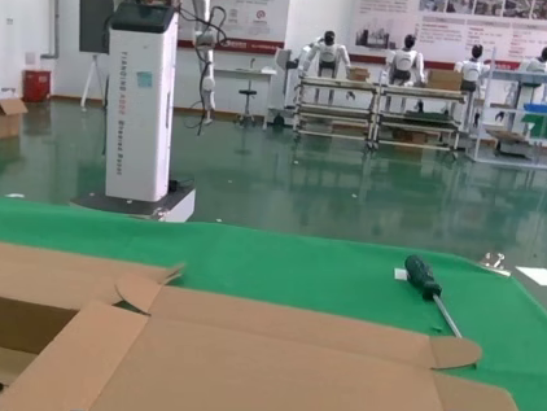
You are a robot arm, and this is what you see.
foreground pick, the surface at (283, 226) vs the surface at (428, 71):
The surface at (283, 226)
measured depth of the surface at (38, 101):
6.80 m
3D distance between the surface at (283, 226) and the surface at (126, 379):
3.03 m
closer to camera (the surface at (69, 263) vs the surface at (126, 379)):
The surface at (126, 379)
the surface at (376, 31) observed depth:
6.49 m
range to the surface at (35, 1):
6.65 m
